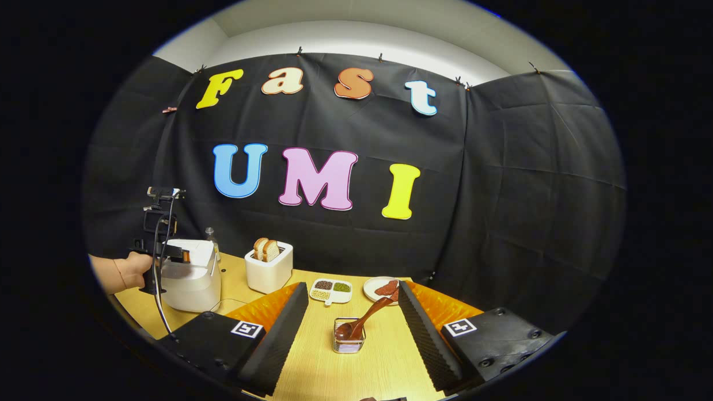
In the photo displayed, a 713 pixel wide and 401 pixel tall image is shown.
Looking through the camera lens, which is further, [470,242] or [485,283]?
[470,242]

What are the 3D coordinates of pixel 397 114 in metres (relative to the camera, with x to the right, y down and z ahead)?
(0.220, -0.513, 0.857)

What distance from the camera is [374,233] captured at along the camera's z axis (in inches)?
34.29

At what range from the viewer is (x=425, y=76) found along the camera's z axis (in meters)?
0.89

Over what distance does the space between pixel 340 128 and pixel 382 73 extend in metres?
0.53

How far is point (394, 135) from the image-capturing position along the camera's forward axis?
857 mm

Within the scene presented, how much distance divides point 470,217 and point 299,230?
0.88 metres

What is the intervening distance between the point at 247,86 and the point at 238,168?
1.827ft

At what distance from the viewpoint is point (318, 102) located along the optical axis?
788mm

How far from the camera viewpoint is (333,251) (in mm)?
860

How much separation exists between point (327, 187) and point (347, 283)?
0.48 m

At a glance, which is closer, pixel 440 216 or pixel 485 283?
pixel 485 283

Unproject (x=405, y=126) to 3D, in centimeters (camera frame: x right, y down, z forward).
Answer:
(25.5, -43.8, 86.4)

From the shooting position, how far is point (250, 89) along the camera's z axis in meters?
0.71

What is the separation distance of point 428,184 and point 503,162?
17.75 inches

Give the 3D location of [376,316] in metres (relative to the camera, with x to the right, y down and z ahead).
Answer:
(0.070, 0.435, 0.490)

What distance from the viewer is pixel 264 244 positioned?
571 mm

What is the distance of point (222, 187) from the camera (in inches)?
29.80

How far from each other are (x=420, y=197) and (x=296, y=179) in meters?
0.61

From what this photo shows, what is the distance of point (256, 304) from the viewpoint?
9.0 cm
